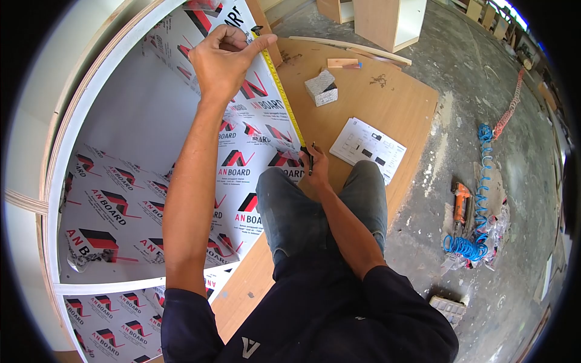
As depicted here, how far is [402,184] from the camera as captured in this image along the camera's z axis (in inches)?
28.02

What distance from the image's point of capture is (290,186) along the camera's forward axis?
615 mm

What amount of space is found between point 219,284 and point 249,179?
0.503m

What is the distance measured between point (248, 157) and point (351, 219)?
22.23 inches

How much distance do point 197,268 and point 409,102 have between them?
3.669ft

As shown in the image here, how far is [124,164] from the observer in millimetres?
601

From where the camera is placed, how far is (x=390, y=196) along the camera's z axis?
2.343 ft

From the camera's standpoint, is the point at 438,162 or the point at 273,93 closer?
the point at 273,93

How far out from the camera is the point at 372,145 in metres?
0.771

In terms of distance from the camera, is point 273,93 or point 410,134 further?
point 410,134

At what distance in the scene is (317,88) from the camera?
78.7cm

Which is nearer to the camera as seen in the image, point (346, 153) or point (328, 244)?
point (328, 244)

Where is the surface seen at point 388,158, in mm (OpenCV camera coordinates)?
(430, -147, 746)

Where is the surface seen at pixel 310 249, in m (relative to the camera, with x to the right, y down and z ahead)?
(0.049, 0.154, 0.484)

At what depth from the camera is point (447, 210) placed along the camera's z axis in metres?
0.677

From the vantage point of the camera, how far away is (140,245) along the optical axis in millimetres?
361

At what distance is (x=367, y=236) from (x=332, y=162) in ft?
1.594

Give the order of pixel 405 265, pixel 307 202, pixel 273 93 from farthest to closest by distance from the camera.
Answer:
pixel 405 265
pixel 307 202
pixel 273 93

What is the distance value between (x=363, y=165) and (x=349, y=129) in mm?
283

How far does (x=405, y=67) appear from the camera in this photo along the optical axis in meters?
0.864

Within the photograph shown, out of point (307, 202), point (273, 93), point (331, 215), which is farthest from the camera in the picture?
point (307, 202)

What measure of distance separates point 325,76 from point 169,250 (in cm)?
91.2

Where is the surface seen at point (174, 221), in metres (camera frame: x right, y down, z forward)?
(-0.163, 0.041, 0.221)
